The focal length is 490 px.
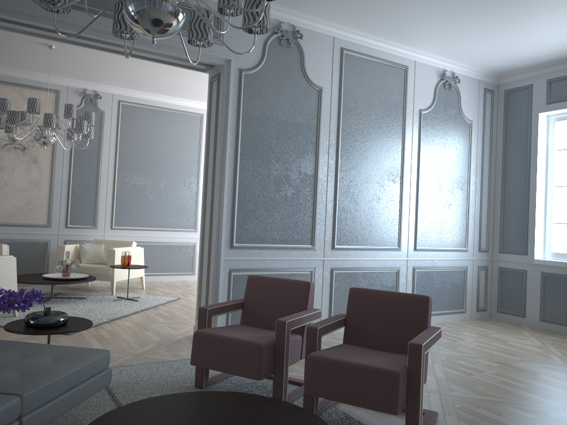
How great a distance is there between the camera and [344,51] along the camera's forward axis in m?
4.47

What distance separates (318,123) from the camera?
4.32 m

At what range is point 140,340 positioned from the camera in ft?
12.5

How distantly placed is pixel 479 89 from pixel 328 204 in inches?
96.7

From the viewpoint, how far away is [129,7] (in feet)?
5.83

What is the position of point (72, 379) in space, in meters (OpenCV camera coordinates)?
(-0.81, 0.68, 1.89)

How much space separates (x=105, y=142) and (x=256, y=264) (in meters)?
3.92

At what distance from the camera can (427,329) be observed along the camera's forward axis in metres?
2.49

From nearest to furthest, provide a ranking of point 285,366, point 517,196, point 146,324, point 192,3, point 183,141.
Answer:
point 285,366
point 192,3
point 146,324
point 517,196
point 183,141

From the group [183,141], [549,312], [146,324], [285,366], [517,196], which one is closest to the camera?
[285,366]

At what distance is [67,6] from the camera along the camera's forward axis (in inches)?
77.0

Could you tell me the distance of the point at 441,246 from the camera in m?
5.14

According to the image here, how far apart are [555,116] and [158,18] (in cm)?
480

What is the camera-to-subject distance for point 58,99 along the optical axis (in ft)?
21.5

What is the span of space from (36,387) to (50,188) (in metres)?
5.38

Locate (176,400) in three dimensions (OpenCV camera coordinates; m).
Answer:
(-0.43, 0.79, 1.97)

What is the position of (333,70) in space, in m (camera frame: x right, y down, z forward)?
(0.45, -1.20, 4.42)

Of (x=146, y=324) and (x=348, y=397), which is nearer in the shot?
(x=348, y=397)

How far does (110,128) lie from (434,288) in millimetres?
4816

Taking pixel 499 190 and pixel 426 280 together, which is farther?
pixel 499 190

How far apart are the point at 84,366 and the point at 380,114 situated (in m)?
3.56

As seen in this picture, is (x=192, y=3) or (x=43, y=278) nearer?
(x=192, y=3)

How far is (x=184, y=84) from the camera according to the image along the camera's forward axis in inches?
260
